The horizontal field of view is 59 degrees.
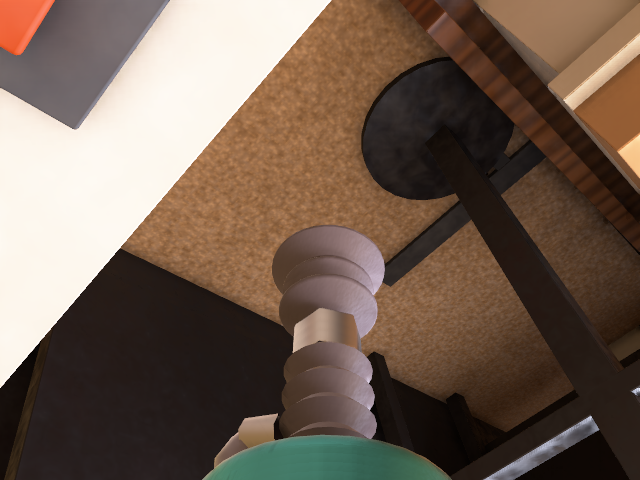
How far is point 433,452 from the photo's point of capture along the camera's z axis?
5.785ft

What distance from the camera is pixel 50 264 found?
0.488 meters

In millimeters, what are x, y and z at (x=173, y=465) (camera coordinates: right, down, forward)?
(-276, 424, 1057)

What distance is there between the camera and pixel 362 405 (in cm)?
8.9

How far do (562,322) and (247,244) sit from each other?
81.2 cm

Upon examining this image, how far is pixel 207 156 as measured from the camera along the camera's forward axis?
1.241 m

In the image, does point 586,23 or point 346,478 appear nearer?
point 346,478

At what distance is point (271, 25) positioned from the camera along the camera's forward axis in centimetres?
38.9

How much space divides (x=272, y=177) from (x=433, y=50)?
0.448m

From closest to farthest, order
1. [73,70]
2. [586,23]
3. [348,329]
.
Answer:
[348,329]
[73,70]
[586,23]

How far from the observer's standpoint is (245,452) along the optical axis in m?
0.071

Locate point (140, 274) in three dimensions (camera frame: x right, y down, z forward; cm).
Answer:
(-43.1, 8.3, 134.8)

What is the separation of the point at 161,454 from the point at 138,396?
12.3 centimetres

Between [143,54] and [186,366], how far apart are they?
0.974 m

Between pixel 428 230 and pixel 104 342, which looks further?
pixel 428 230

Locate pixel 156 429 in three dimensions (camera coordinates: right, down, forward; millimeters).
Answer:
(-315, 366, 1084)

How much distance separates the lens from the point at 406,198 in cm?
138.6

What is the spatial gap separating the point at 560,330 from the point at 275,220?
75.2cm

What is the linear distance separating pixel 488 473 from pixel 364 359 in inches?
31.66

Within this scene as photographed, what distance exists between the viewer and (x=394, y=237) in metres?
1.490

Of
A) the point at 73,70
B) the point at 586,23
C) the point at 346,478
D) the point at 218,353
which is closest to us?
the point at 346,478

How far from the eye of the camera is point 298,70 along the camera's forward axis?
1.149m
